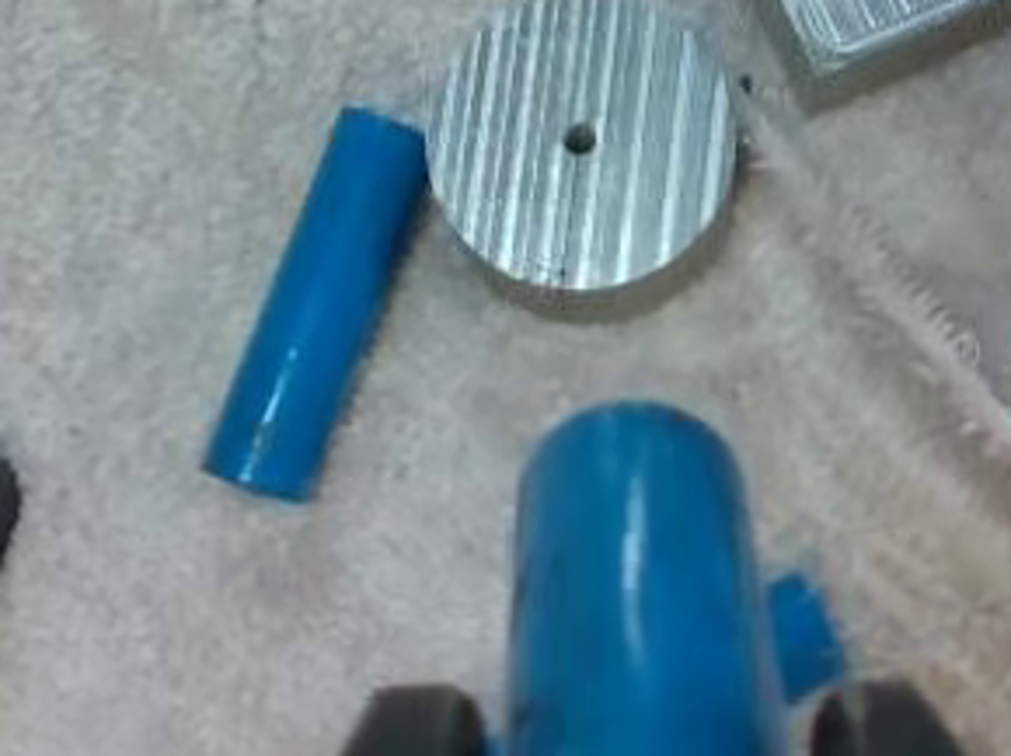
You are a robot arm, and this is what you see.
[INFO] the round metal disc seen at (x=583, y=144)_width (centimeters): 4.8
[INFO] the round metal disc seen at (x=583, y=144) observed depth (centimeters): 33.4
